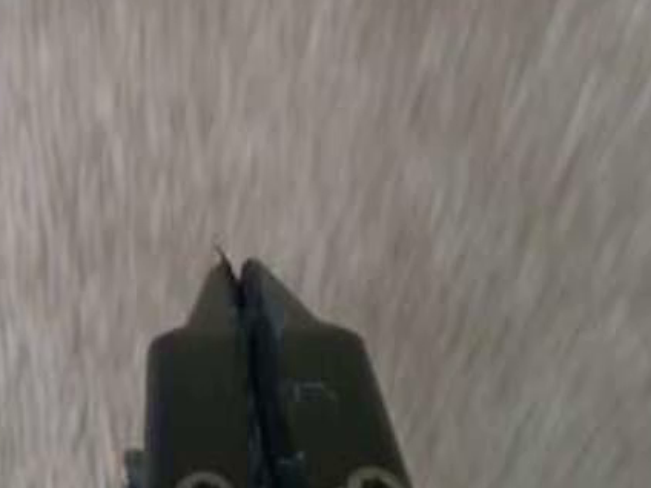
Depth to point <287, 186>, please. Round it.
~6in
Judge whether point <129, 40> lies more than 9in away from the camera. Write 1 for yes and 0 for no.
0
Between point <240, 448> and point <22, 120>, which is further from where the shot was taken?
point <22, 120>
